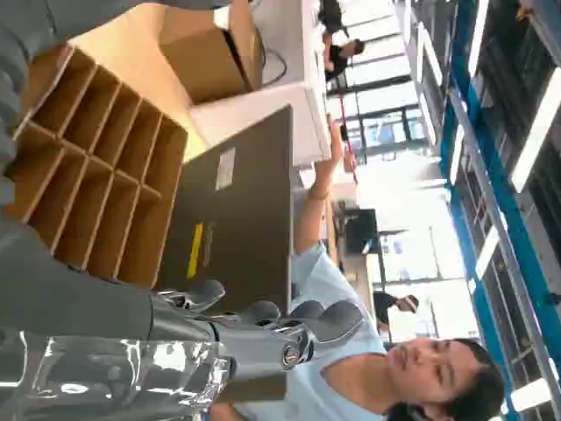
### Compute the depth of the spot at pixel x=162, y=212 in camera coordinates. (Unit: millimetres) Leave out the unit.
367

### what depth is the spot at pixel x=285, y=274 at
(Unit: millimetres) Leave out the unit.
384

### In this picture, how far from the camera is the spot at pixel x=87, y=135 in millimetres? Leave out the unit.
332

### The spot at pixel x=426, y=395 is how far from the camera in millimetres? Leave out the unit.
753

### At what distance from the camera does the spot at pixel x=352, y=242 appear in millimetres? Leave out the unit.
3462

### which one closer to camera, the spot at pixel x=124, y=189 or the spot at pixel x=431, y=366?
spot at pixel x=124, y=189

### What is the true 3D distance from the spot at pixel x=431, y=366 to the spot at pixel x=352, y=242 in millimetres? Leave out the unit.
2722

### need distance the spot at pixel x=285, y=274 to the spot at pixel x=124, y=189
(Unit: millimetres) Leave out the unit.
176

